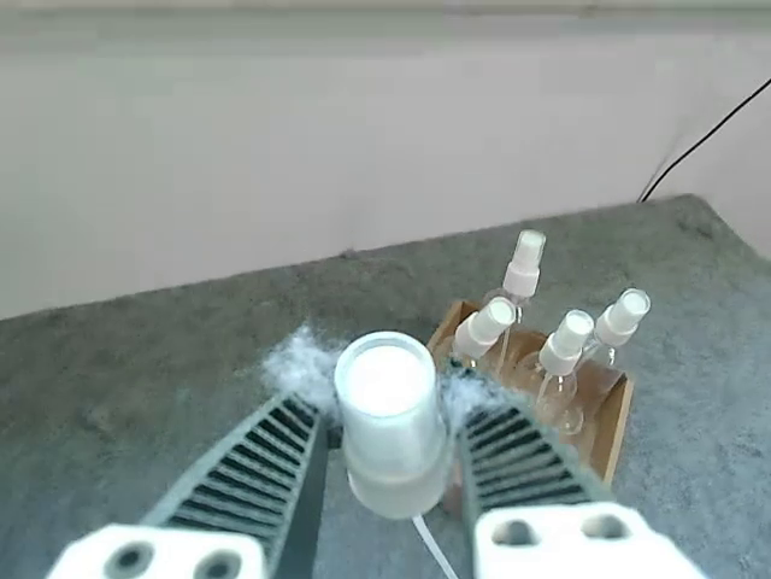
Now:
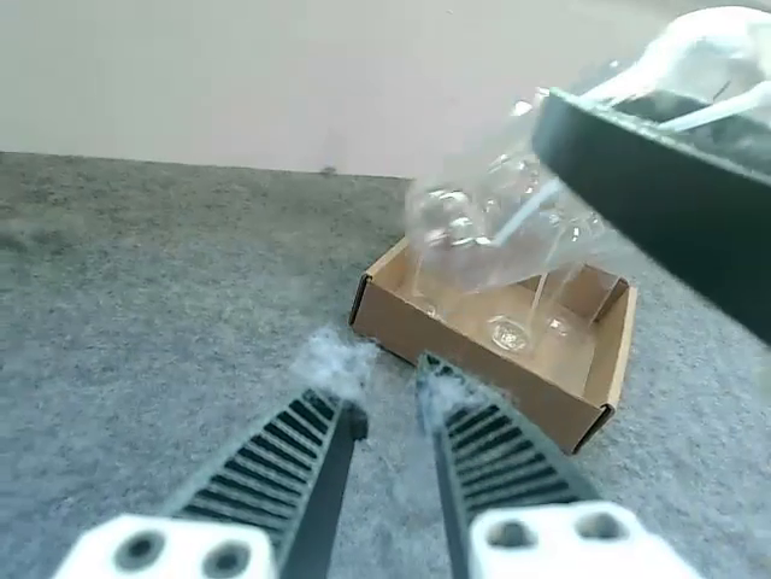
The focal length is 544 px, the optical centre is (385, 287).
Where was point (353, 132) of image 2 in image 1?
[366, 222]
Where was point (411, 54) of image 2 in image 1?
[410, 153]
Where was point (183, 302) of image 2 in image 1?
hidden
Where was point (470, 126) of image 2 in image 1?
[479, 189]
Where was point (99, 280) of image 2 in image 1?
[164, 447]
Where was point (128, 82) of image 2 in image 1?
[161, 240]
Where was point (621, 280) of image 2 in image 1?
[621, 376]
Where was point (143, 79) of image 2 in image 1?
[173, 235]
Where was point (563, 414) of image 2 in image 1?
hidden
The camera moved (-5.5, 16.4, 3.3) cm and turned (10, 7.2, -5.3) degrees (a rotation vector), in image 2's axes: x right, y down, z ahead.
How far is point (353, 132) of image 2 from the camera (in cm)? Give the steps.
Match in image 1: (366, 222)
Lens distortion: small
With the camera's turn undone = (366, 222) rotated by (-10, -7.2, 5.3) degrees = (299, 312)
Disparity in y = 312 - 132 = 180 px
Pixels from centre = 312 - 287 = 25 px
Depth = (focal length × move down - pixels from centre × move ahead) / disparity = (544 × 16.4 - 25 × 3.3) / 180 = (8921.6 - 82.5) / 180 = 8839.1 / 180 = 49.1 cm
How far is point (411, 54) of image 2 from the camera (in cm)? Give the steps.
Match in image 1: (410, 153)
Lens distortion: small
With the camera's turn undone = (410, 153) rotated by (-10, -7.2, 5.3) degrees = (349, 250)
Disparity in y = 250 - 54 = 196 px
Pixels from centre = 250 - 287 = -37 px
Depth = (focal length × move down - pixels from centre × move ahead) / disparity = (544 × 16.4 - (-37) × 3.3) / 196 = (8921.6 - (-122.1)) / 196 = 9043.7 / 196 = 46.1 cm
